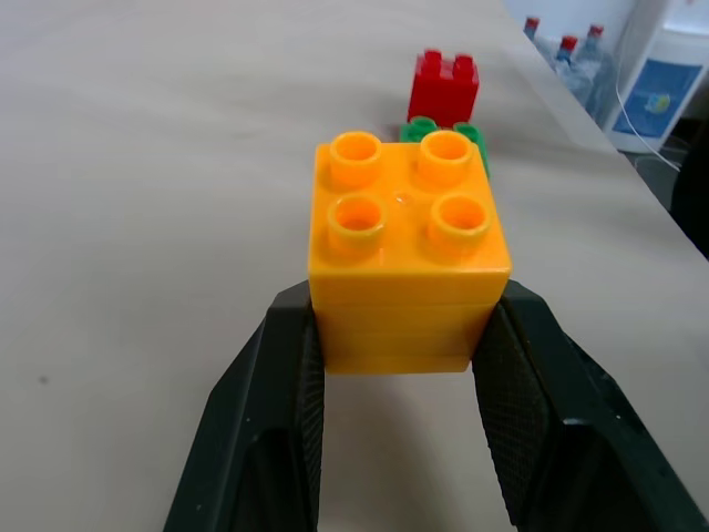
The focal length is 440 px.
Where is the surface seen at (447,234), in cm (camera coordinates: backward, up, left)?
(-7.0, 0.5, -1.4)

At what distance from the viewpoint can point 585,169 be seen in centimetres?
22.0

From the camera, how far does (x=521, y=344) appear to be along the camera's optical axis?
7.0cm

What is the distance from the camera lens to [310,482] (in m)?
0.066

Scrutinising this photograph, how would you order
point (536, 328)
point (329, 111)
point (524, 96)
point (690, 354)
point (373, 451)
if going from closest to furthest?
point (536, 328) < point (373, 451) < point (690, 354) < point (329, 111) < point (524, 96)

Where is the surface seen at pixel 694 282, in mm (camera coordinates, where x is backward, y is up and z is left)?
(-163, -6, -127)

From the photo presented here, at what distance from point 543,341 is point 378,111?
196mm

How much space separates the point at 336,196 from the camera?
0.261 ft

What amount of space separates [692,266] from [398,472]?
15.2 cm

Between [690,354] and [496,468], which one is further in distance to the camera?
[690,354]

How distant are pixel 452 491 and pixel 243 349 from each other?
55 millimetres

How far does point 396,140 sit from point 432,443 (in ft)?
0.525

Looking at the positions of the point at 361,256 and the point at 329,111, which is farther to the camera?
the point at 329,111

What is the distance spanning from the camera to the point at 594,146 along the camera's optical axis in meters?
0.240

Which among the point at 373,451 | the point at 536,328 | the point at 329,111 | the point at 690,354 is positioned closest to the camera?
the point at 536,328

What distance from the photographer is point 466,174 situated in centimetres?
8.2

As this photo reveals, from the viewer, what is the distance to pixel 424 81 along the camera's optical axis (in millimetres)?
202

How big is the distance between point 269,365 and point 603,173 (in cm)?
21.4

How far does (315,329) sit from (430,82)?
0.161 metres

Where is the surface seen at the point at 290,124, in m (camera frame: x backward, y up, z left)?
(-0.217, 0.070, 0.032)

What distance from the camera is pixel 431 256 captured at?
72 mm

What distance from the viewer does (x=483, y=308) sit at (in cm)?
7.8
